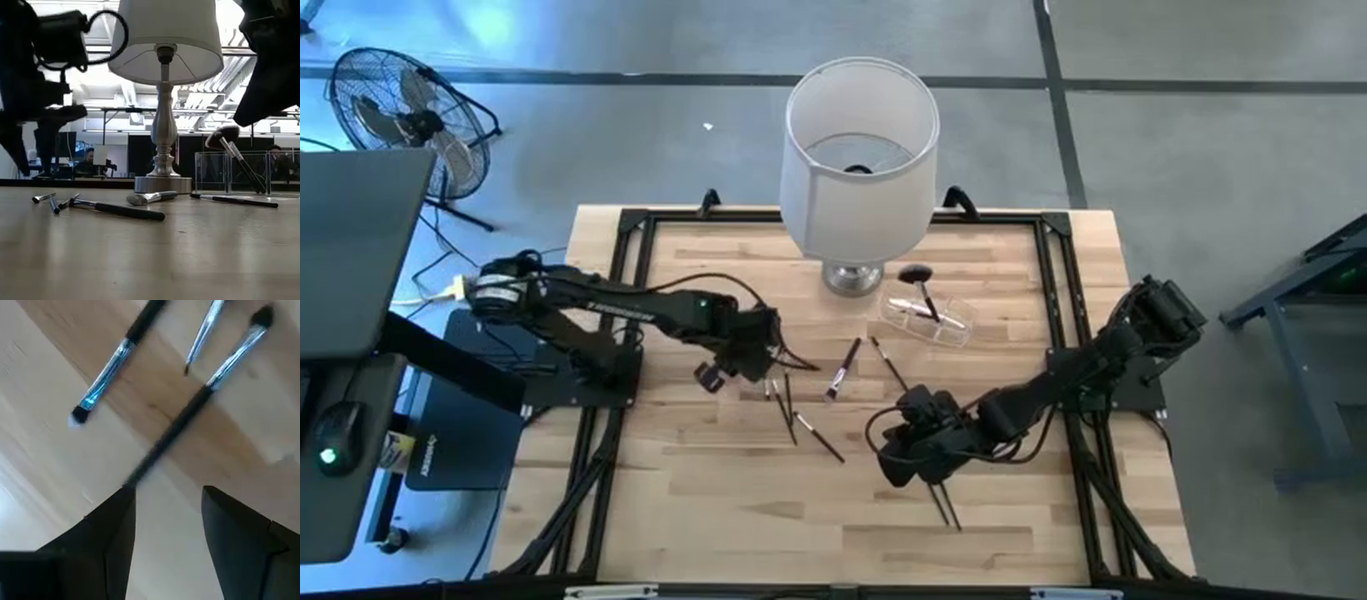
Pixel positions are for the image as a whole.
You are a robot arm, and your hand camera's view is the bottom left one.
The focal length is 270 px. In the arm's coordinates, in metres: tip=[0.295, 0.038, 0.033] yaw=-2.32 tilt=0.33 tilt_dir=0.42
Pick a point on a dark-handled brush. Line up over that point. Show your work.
Dark-handled brush: pixel (202, 399)
Going straight down, the gripper lands at: (188, 475)
Gap right in the picture ~ 0.006 m
Gap up in the picture ~ 0.039 m
Picture right, in the arm's axes = (cos(yaw), sin(yaw)) = (cos(-2.32), sin(-2.32)) = (-0.681, -0.732)
Picture up, in the arm's axes = (-sin(yaw), cos(yaw)) = (0.732, -0.681)
Move = gap right * picture right + gap up * picture up = 0.006 * (-0.681, -0.732) + 0.039 * (0.732, -0.681) = (0.024, -0.031) m
Goal = tip + move = (0.295, 0.038) + (0.024, -0.031) = (0.319, 0.007) m
Distance to move = sqrt(0.024**2 + (-0.031)**2) = 0.039 m
Lined up before moving (within 0.02 m)? 0.039 >= 0.02, so no
